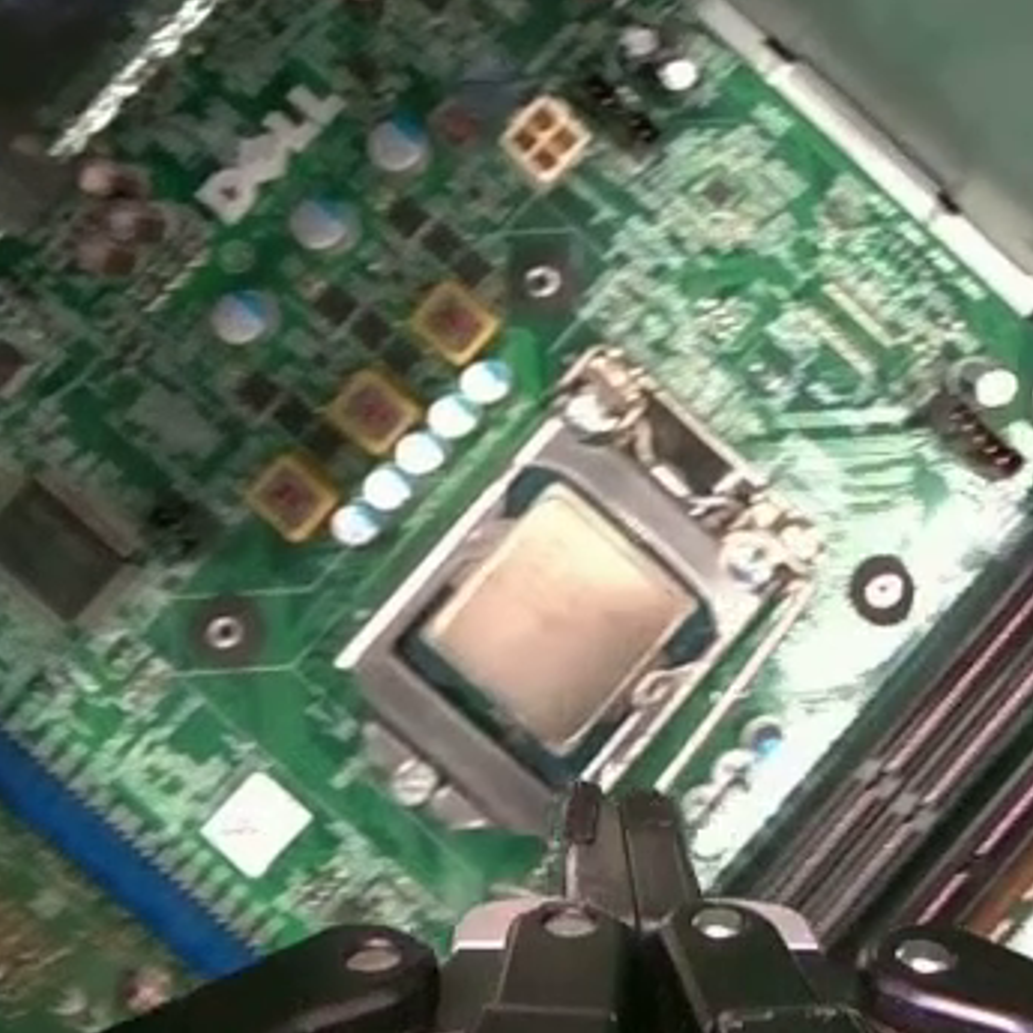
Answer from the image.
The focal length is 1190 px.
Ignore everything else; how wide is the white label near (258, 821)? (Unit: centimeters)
1.4 centimeters

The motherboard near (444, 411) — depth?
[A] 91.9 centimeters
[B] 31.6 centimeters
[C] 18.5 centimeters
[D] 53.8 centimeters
C

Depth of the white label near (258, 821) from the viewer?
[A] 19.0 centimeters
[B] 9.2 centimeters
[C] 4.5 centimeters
A

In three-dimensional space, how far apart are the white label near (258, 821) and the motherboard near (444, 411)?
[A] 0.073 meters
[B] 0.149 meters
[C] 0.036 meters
A

